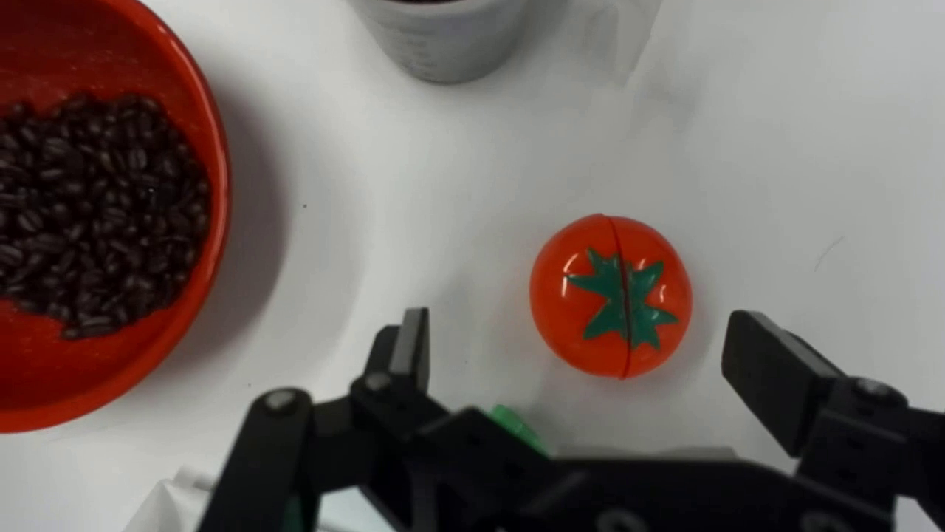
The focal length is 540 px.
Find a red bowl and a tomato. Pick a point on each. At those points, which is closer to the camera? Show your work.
Red bowl: pixel (80, 45), depth ≈ 21.9 cm
Tomato: pixel (608, 290), depth ≈ 18.4 cm
Compare the depths: 18.4 < 21.9
Closer to the camera: tomato
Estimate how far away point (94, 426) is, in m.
0.24
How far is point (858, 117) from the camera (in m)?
0.22
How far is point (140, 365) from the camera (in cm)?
18.6
